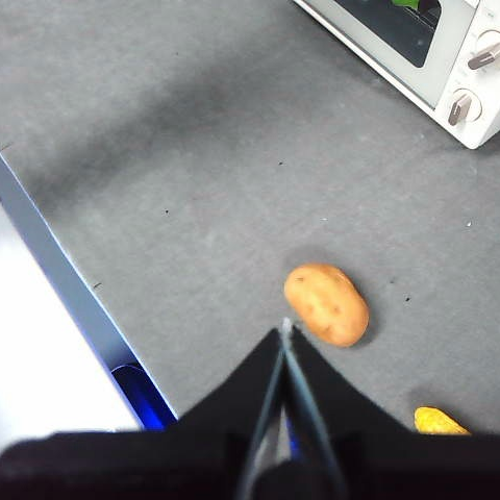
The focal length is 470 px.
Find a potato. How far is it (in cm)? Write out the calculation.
Position in the image: (323, 296)
Edge pixels: (300, 266), (357, 340)
Size in pixels = sqrt((357 - 300)**2 + (340 - 266)**2) = 93 px
True size ~ 8.9 cm
Depth = focal length * true size / size in pixels = 470 * 8.9 / 93 = 45.0 cm
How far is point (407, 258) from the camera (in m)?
0.510
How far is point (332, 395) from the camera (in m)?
0.092
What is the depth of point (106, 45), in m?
0.622
